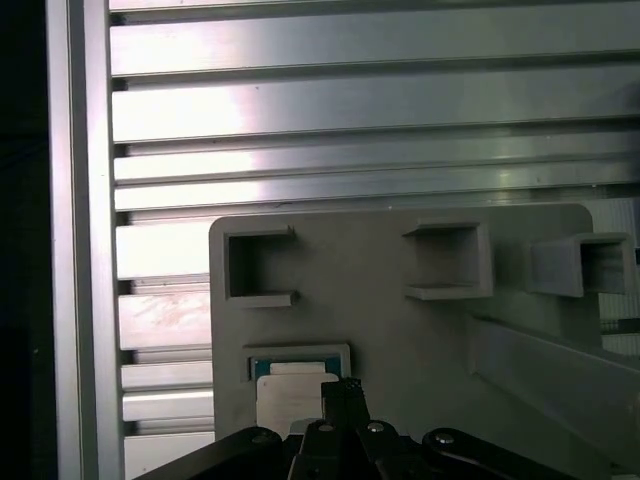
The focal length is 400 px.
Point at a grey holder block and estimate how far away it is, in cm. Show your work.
Position in the image: (578, 264)
Endpoints: (581, 234), (581, 296)
Size in the image = 296 - 234 = 62 px
Real size ≈ 2.9 cm
Depth = focal length × real size / size in the image = 400 × 2.9 / 62 = 18.7 cm
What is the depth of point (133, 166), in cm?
23.1
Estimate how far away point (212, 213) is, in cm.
23.0
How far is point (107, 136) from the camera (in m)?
0.231
